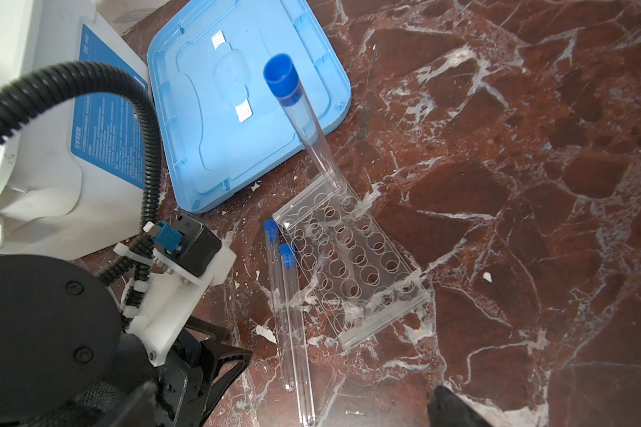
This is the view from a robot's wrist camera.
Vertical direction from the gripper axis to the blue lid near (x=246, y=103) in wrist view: Up
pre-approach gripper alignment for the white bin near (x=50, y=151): Left 0.228 metres, up 0.041 metres
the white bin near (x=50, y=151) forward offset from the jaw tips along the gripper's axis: 0.216 metres
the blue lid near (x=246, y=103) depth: 0.354 metres
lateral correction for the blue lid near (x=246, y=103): Left
